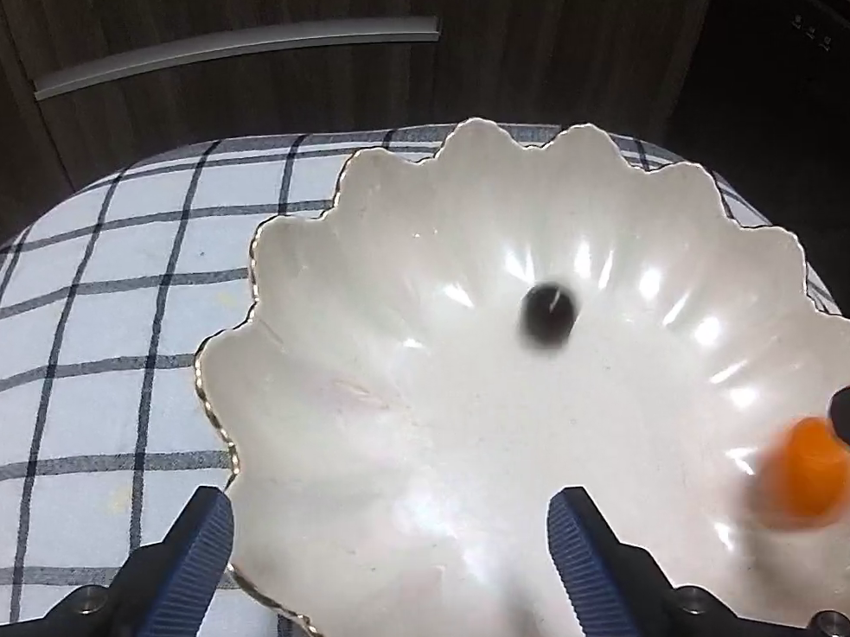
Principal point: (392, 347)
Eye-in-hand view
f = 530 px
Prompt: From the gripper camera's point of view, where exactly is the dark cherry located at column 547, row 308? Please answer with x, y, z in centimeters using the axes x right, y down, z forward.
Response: 7.6, -2.4, 24.9

